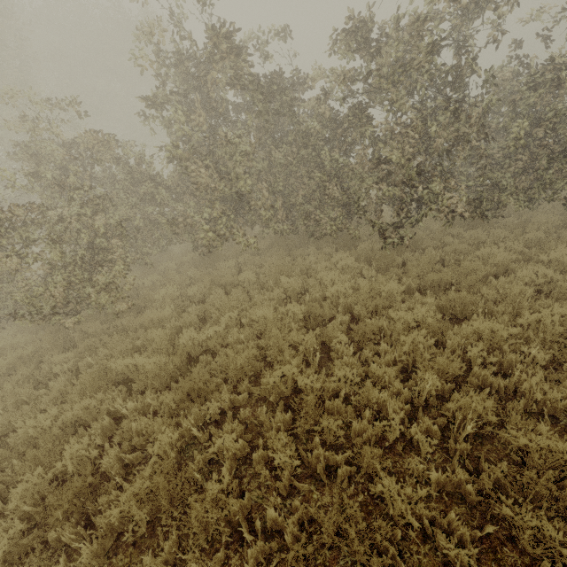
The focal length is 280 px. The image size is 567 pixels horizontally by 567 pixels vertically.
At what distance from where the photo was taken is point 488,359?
16.5 ft

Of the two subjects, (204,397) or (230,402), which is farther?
(204,397)

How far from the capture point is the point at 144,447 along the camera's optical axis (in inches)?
177

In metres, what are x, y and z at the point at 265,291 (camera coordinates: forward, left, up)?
(8.26, 0.53, -0.25)

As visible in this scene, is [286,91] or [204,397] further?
[286,91]

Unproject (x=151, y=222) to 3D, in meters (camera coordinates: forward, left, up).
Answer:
(10.13, 4.73, 2.17)

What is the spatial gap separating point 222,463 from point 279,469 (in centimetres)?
87

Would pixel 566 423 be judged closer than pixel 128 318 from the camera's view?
Yes

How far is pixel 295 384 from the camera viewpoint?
5.14 m

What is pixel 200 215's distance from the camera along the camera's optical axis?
26.6 feet

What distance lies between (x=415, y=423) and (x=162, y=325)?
249 inches

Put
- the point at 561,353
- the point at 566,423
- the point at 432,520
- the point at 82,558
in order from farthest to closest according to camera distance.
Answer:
the point at 561,353
the point at 566,423
the point at 82,558
the point at 432,520

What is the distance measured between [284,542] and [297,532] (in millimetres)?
337

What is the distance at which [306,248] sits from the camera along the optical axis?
35.1 feet

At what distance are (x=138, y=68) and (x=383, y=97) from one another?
24.5 meters

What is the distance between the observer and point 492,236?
8.43 metres

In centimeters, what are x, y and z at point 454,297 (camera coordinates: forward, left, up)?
(591, -356, -29)

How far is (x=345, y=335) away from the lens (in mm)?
6102

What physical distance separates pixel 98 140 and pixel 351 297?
8307mm

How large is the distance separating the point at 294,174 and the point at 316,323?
5645 millimetres

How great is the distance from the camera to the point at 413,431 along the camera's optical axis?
387 centimetres

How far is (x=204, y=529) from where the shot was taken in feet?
10.9

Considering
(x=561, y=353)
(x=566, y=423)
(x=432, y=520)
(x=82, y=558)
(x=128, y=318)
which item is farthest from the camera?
(x=128, y=318)
